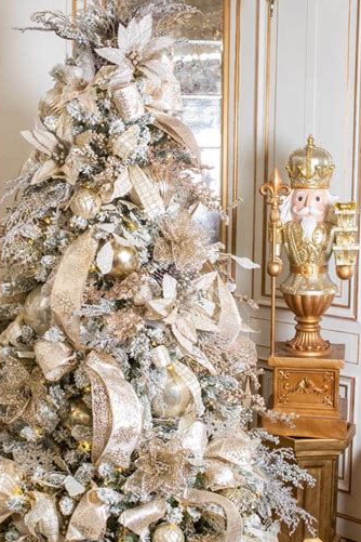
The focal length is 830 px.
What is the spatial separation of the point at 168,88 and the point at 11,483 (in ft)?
3.55

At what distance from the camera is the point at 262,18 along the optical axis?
3.46 m

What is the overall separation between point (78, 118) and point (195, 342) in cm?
64

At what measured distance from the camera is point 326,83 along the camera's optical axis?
3.33 m

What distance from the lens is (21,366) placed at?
6.96 ft

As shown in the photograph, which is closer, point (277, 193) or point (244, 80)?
point (277, 193)

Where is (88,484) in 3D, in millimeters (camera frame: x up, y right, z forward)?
(-525, -228, 2022)

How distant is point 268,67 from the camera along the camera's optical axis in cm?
347

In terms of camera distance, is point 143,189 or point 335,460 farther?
point 335,460

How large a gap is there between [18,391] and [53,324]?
0.70 feet

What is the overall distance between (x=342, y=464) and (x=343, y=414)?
0.23 meters

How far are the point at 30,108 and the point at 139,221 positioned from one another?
4.70ft

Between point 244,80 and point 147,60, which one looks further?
point 244,80

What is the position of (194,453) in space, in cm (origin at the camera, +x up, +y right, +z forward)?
(-46, 3, 209)

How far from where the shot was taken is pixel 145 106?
7.07 ft

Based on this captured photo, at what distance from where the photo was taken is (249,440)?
223 cm

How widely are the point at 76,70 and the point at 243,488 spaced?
1.18 meters

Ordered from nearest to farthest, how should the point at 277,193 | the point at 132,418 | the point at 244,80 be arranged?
the point at 132,418 → the point at 277,193 → the point at 244,80

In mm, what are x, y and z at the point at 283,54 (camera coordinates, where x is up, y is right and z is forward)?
(878, 420, 3428)

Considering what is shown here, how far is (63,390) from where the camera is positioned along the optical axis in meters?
2.10

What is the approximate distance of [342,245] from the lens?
2.99 metres

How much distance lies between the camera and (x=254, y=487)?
2.19m

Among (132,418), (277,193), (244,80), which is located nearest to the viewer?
(132,418)
